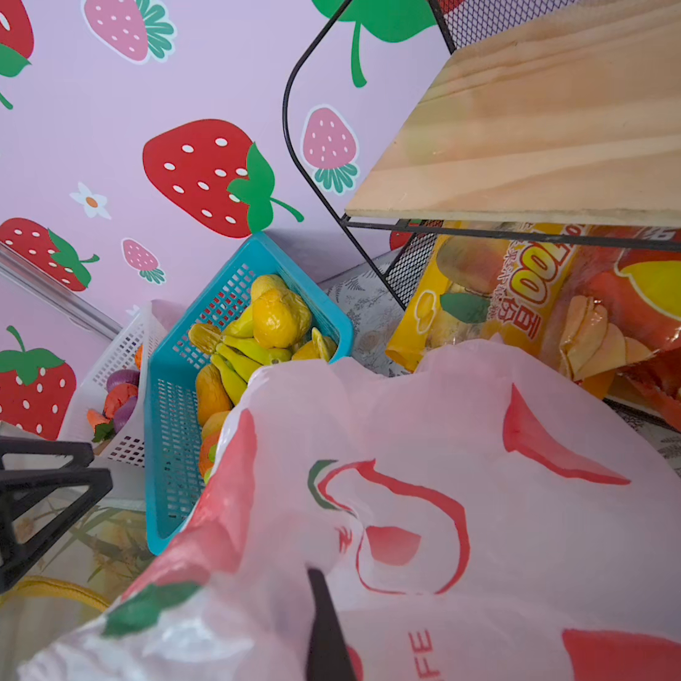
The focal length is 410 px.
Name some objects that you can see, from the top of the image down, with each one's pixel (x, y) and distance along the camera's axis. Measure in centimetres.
yellow snack bag: [469, 287], 29.9 cm
yellow toy fruit: [281, 316], 46.9 cm
yellow toy fruit: [242, 327], 57.4 cm
yellow toy fruit: [206, 337], 57.9 cm
yellow toy fruit: [248, 346], 55.5 cm
yellow toy fruit: [234, 386], 54.5 cm
yellow toy fruit: [212, 397], 56.1 cm
blue plastic basket: [174, 483], 43.8 cm

